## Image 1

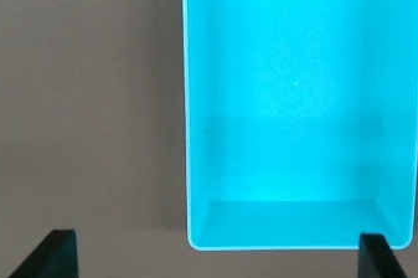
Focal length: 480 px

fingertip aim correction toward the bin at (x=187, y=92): left by 51mm, up by 0mm
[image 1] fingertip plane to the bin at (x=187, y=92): 313mm
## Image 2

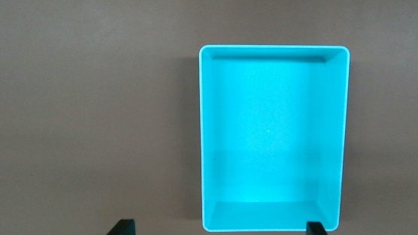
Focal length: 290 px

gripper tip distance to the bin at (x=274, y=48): 350mm
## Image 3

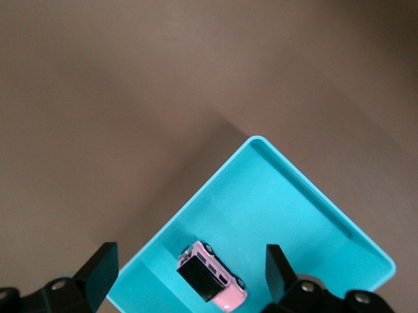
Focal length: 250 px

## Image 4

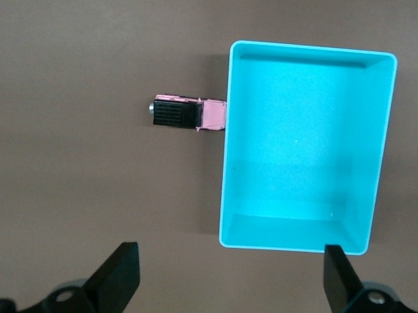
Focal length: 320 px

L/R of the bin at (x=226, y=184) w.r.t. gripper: left
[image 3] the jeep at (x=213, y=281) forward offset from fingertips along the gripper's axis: 204mm
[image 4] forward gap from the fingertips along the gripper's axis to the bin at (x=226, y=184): 331mm
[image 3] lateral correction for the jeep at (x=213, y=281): right
